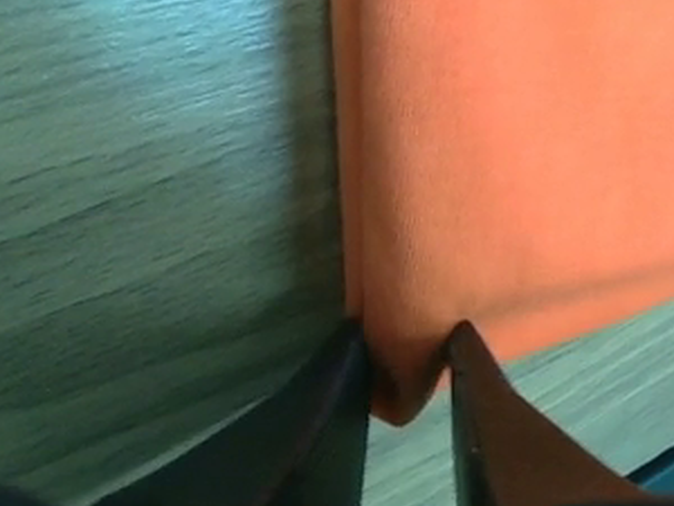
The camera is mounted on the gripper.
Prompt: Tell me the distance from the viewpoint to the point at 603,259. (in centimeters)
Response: Roughly 16.2 cm

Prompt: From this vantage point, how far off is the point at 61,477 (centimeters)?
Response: Roughly 13.6 cm

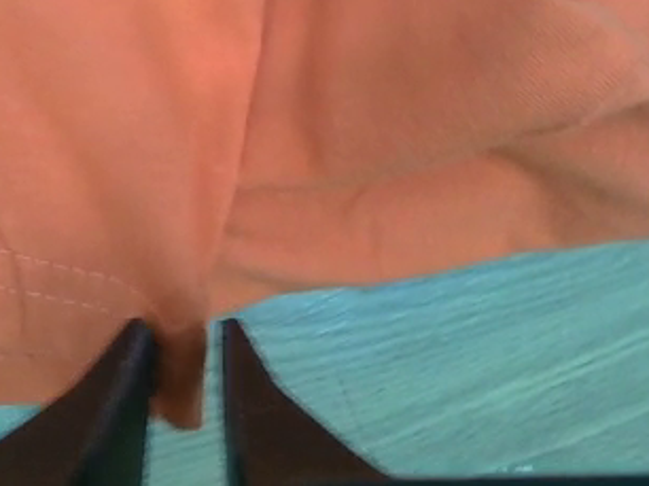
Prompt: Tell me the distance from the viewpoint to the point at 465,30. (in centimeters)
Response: Roughly 13.4 cm

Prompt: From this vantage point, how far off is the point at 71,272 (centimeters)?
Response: Roughly 15.1 cm

